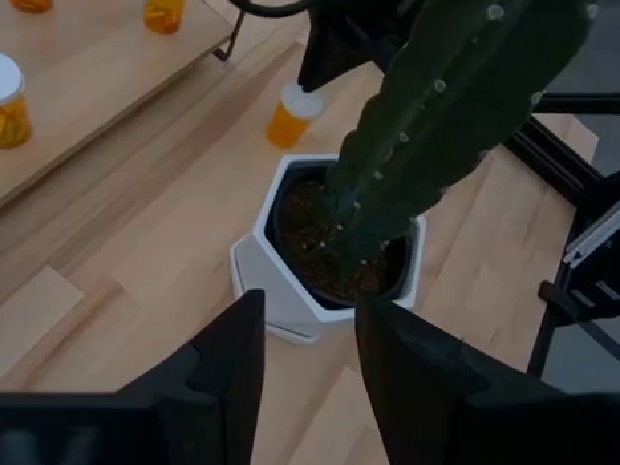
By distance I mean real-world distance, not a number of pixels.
The spot at (63, 152) to the spot at (491, 194), how far? A rough figure will do. Answer in a sentence. Answer: The spot at (491, 194) lies at a distance from the spot at (63, 152) of about 54cm.
How far is the spot at (507, 104) from where the picture was taken? A rough figure will do. Answer in a sentence. Answer: Seen from the camera, the spot at (507, 104) lies at a depth of 18cm.
Please compute the straight-line distance between the spot at (182, 169) and the spot at (96, 148). A rough figure will do. Answer in a sentence. Answer: The distance separating the spot at (182, 169) and the spot at (96, 148) is roughly 9cm.
How much is the distance from the spot at (424, 259) to the spot at (97, 238)? A rough figure will do. Answer in a sentence. Answer: In the real scene, the spot at (424, 259) and the spot at (97, 238) are separated by 36cm, point to point.
Check which of the spot at (491, 194) and the spot at (96, 148) is farther from the camera. Answer in a sentence. Answer: Seen from the camera, of the spot at (491, 194) and the spot at (96, 148) the further one is the spot at (491, 194).
Looking at this photo, what's the depth of the spot at (424, 259)? A rough figure will do. Answer in a sentence. Answer: In camera coordinates, the spot at (424, 259) has a depth of 53cm.
what depth is the spot at (63, 152) at
A rough figure will do. Answer in a sentence. Answer: The z-distance from the camera to the spot at (63, 152) is 35cm.
